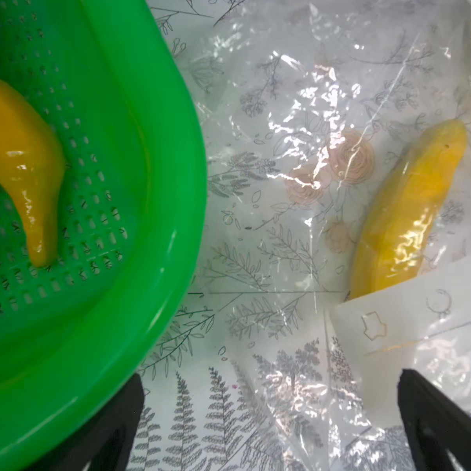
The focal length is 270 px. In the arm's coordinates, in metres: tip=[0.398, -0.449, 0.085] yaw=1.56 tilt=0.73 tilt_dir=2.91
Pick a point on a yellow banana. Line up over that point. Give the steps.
Yellow banana: pixel (408, 201)
Going straight down, the gripper lands at: (246, 352)
Offset right in the image ≈ 0.090 m
Offset up in the image ≈ 0.080 m
Image right, in the arm's axes = (cos(yaw), sin(yaw)) = (cos(1.56), sin(1.56)) = (0.011, 1.000)
Image up, in the arm's axes = (-sin(yaw), cos(yaw)) = (-1.000, 0.011)
Move = offset right · image right + offset up · image up = 0.090 · (0.011, 1.000) + 0.080 · (-1.000, 0.011) = (-0.079, 0.091) m
Goal = tip + move = (0.398, -0.449) + (-0.079, 0.091) = (0.319, -0.358) m
Distance to move = √((-0.079)² + 0.091²) = 0.121 m
Lined up to begin with (within 0.02 m)? 0.121 ≥ 0.02, so no
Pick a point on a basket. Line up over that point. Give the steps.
Basket: pixel (23, 344)
Going straight down, the gripper lands at: (246, 352)
Offset right in the image ≈ -0.113 m
Offset up in the image ≈ 0.008 m
Image right, in the arm's axes = (cos(yaw), sin(yaw)) = (cos(1.56), sin(1.56)) = (0.011, 1.000)
Image up, in the arm's axes = (-sin(yaw), cos(yaw)) = (-1.000, 0.011)
Move = offset right · image right + offset up · image up = -0.113 · (0.011, 1.000) + 0.008 · (-1.000, 0.011) = (-0.009, -0.113) m
Goal = tip + move = (0.398, -0.449) + (-0.009, -0.113) = (0.389, -0.562) m
Distance to move = √((-0.009)² + (-0.113)²) = 0.113 m
Lined up to begin with (within 0.02 m)? 0.113 ≥ 0.02, so no
